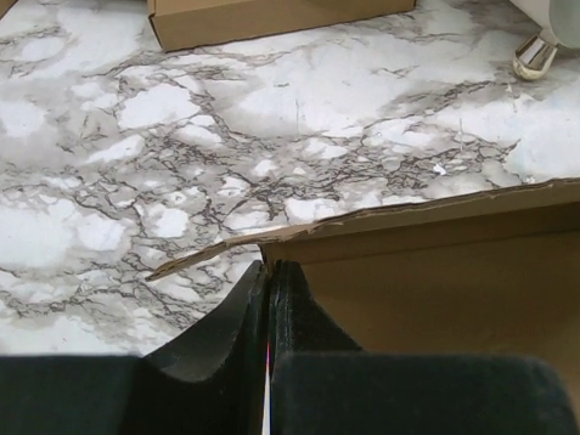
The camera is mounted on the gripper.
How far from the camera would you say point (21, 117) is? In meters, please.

Approximately 0.352 m.

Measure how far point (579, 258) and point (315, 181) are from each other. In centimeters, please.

Around 15.6 cm, point to point.

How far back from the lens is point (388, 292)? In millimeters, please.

Approximately 262 mm.

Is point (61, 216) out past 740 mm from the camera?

No.

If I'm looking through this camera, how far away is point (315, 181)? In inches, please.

Estimated at 12.0 in.

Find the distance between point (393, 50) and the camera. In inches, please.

Somewhere near 13.8 in.

